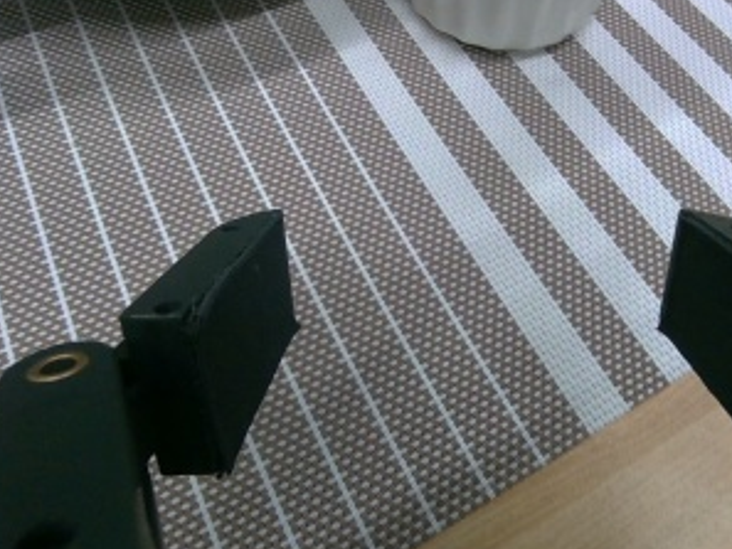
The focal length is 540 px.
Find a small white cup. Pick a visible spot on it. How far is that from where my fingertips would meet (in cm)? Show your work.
Where the fingertips would meet: at (470, 243), depth ≈ 10.8 cm
Small white cup: at (506, 11), depth ≈ 14.8 cm
Forward = object depth - fingertip depth = 14.8 - 10.8 = 4.0 cm
Right of the fingertips ≈ 1.2 cm
Down from the fingertips ≈ -6.7 cm
Straight-line distance = √(forward² + right² + down²) = √(4.0² + 1.2² + (-6.7)²) = 7.9 cm
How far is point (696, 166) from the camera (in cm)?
14.8
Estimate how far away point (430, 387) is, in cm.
11.8
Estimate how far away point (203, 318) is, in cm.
7.0
